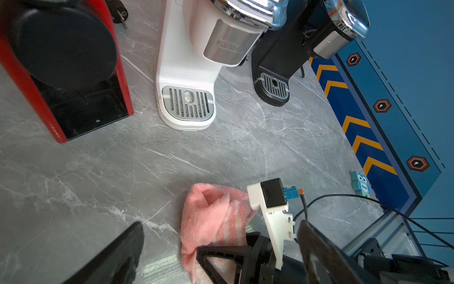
<question>Relative move from jaws to the white machine at (210, 33)?</question>
<answer>left 1.2 cm; up 10.6 cm; forward 13.0 cm</answer>
<question>What distance separates the black machine at (324, 24) from the camera?</question>
<answer>about 30.3 cm</answer>
<question>For the black machine at (324, 24), what's the left/right correction for the gripper?</question>
<answer>right 19.5 cm</answer>
<question>In gripper-forward terms, how far away is the pink cloth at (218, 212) from the tips?</question>
<answer>about 9.8 cm</answer>
<question>Give the horizontal offset in the image from the fingertips to the pink cloth.</question>
<answer>left 0.6 cm</answer>
<question>What is the vertical displacement of the black machine at (324, 24) from the gripper axis in the end effector's frame?</question>
<answer>up 13.5 cm</answer>
